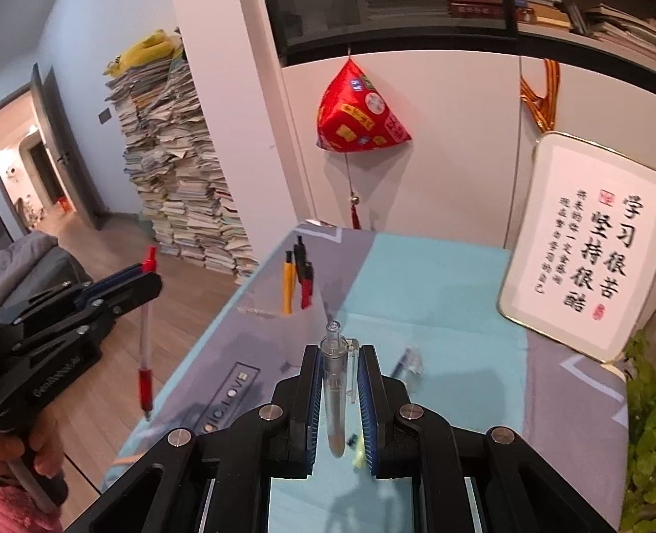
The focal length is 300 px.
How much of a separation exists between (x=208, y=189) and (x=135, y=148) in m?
0.537

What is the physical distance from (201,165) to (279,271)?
2.280 ft

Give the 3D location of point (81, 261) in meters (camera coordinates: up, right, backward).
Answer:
(0.071, -2.217, -2.032)

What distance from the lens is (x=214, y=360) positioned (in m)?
0.382

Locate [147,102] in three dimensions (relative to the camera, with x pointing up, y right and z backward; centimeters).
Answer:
(72.0, -79.0, -99.8)

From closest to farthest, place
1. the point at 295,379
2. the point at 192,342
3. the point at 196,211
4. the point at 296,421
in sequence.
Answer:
the point at 296,421 < the point at 295,379 < the point at 192,342 < the point at 196,211

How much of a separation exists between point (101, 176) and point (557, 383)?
337.7cm

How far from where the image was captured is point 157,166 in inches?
44.73

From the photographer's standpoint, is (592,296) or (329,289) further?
(329,289)

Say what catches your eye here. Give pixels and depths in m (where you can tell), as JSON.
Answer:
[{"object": "framed calligraphy sign", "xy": [590, 246], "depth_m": 0.247}, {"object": "clear pen", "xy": [334, 393]}, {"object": "translucent pen cup", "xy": [292, 319], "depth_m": 0.298}]

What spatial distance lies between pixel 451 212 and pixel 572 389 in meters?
0.502

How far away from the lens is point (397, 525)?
19.3 centimetres

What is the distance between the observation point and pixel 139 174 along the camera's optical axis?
4.135ft

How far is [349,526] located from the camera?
0.200m

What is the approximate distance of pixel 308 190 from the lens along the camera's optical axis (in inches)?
32.57

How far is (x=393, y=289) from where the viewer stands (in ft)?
1.388

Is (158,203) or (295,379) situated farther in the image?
(158,203)

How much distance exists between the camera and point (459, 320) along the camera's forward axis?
35.8cm
